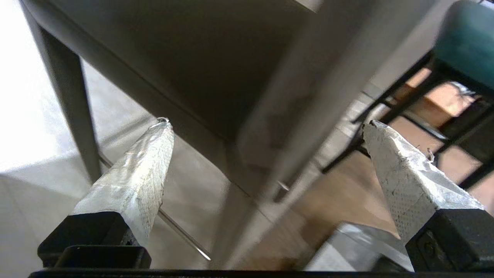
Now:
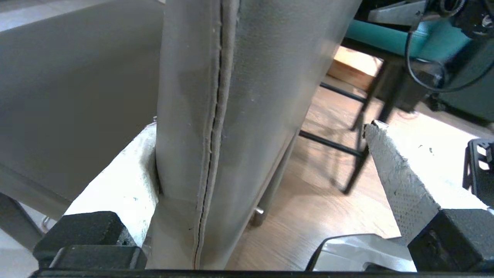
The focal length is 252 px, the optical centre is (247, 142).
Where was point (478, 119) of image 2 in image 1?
out of view
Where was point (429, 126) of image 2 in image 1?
out of view
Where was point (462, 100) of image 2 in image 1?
out of view
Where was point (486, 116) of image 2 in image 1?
out of view
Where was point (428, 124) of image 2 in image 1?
out of view
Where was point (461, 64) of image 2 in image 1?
out of view
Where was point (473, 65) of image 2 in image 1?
out of view
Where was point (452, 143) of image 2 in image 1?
out of view
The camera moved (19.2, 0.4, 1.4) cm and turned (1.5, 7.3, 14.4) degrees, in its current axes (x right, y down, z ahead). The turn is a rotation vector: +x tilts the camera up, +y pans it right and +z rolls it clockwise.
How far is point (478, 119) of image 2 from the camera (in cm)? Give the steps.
In image 1: out of view, so can't triangulate
Estimated depth ≈ 149.0 cm
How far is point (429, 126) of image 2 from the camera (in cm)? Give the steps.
In image 1: out of view, so can't triangulate
Estimated depth ≈ 137.9 cm
